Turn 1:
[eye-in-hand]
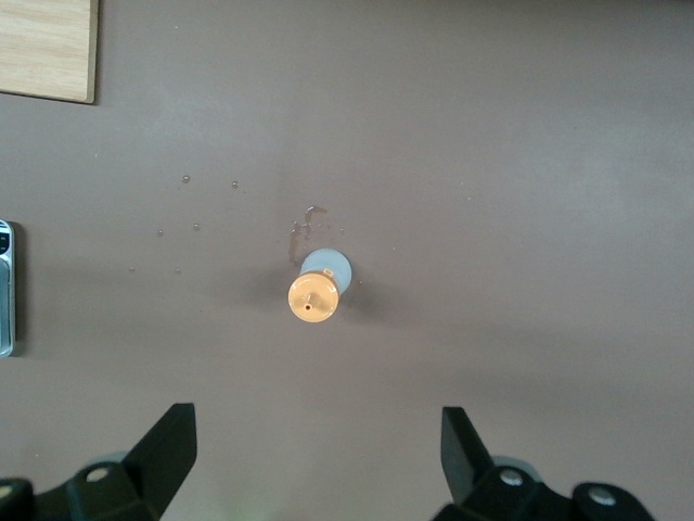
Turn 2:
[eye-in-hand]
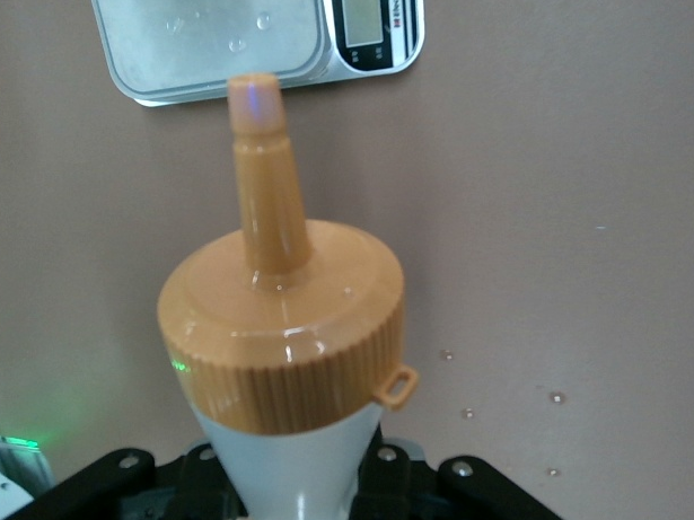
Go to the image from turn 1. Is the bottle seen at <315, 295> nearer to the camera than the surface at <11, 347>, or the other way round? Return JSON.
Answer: {"result": "bottle seen at <315, 295>"}
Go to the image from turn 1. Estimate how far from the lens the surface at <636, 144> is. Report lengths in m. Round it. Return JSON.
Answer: {"result_m": 0.56}
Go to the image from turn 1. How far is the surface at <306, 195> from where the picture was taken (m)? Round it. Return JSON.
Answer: {"result_m": 0.58}
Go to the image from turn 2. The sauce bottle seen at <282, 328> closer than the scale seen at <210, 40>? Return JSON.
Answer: {"result": true}
